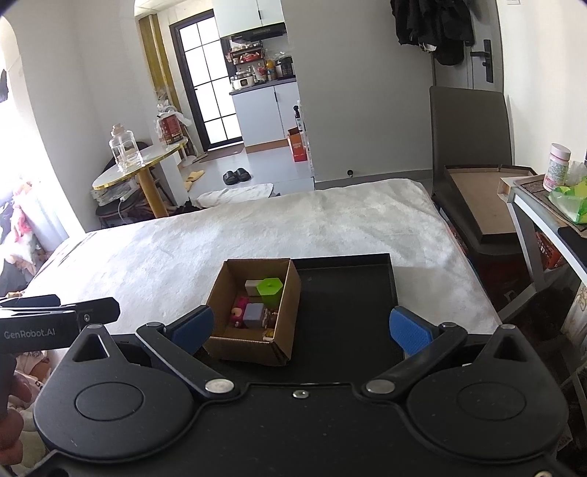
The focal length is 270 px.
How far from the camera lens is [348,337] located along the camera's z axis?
0.498 m

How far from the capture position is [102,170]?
1660mm

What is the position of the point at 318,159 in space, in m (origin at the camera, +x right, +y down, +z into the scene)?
(0.125, -0.574, 1.872)

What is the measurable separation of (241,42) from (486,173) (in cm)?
302.1

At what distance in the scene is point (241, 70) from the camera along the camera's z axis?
106.73 inches

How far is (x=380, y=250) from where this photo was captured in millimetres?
681

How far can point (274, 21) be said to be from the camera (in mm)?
2173

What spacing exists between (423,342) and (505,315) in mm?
868

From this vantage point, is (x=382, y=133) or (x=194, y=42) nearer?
(x=382, y=133)

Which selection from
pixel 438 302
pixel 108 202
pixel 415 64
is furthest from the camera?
pixel 108 202

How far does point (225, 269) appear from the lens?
0.578 m

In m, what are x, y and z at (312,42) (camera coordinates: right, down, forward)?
(0.071, -1.232, 1.373)

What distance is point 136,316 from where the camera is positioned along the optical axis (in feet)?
2.067

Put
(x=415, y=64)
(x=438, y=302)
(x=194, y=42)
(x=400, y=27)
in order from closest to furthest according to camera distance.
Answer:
(x=438, y=302), (x=400, y=27), (x=415, y=64), (x=194, y=42)

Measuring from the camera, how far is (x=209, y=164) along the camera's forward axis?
299.8 cm

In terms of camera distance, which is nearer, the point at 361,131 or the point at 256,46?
the point at 361,131

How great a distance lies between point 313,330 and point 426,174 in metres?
1.715

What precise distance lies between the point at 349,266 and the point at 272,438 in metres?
0.605

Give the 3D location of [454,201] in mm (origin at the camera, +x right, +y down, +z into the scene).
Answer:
(511, -130, 801)

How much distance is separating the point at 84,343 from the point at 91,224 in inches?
81.22

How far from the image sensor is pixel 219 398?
0.169 feet

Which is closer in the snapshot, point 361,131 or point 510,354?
point 510,354

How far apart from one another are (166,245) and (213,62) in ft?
9.767
